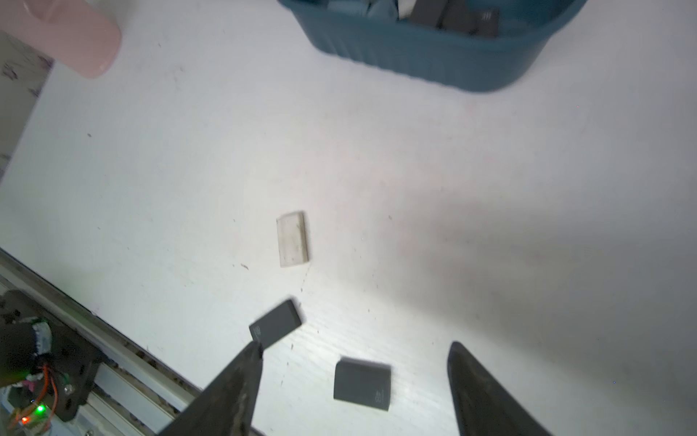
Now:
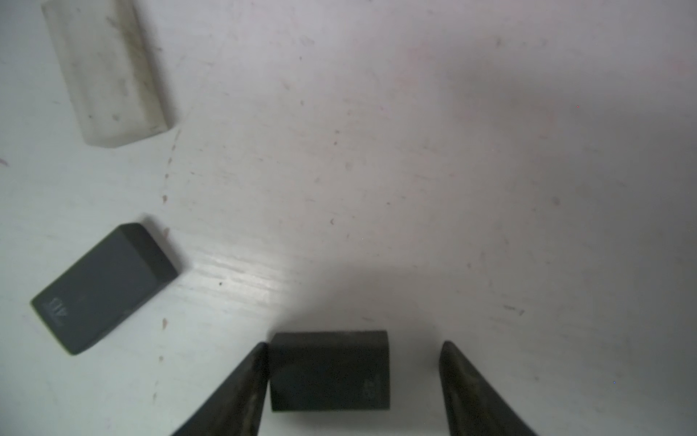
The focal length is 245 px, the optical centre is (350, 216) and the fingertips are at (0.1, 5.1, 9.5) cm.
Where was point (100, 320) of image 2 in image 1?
[271, 339]
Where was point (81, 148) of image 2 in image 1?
[277, 267]
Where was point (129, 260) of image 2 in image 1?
[286, 315]
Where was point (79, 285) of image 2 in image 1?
[267, 322]
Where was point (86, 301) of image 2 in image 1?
[268, 329]
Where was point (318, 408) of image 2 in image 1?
[354, 402]
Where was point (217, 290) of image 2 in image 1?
[316, 334]
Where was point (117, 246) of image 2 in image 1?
[283, 308]
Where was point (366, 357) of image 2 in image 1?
[379, 377]
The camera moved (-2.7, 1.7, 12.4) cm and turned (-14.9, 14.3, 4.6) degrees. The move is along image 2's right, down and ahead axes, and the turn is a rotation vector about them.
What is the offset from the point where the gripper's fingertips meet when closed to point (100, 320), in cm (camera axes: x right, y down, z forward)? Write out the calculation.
Same point in image 1: (271, 339)
Lens distortion: small
Without the rotation = (271, 339) rotated by (14.9, -14.3, -4.6) degrees = (216, 284)
Shift in x = 216 - 100 = 116 px
Pixels from centre = 216 - 350 = -134 px
Depth = (focal length * move right - pixels from centre * move ahead) / shift = (245 * (-2.7) - (-134) * 12.4) / 116 = (-661.5 - (-1661.6)) / 116 = 1000.1 / 116 = 8.6 cm
Right of the camera ~ -8.8 cm
Down from the camera ~ 3.4 cm
Offset = (right, down, depth) - fingertips = (-8.8, 3.4, 8.6) - (0.1, 5.1, 9.5) = (-8.9, -1.7, -0.9) cm
Is that point where the fingertips would close? no
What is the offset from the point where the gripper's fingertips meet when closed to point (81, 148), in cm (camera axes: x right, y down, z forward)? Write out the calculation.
Same point in image 1: (277, 267)
Lens distortion: small
Without the rotation = (277, 267) rotated by (14.9, -14.3, -4.6) degrees = (208, 213)
Shift in x = 208 - 81 = 127 px
Pixels from centre = 208 - 350 = -142 px
Depth = (focal length * move right - pixels from centre * move ahead) / shift = (245 * (-2.7) - (-142) * 12.4) / 127 = (-661.5 - (-1760.8)) / 127 = 1099.3 / 127 = 8.7 cm
Right of the camera = (x - centre x) * depth / focal length = (81 - 350) * 8.7 / 245 = -9.6 cm
Down from the camera = (y - centre y) * depth / focal length = (148 - 216) * 8.7 / 245 = -2.4 cm
Offset = (right, down, depth) - fingertips = (-9.6, -2.4, 8.7) - (0.1, 5.1, 9.5) = (-9.7, -7.5, -0.8) cm
Is that point where the fingertips would close? no
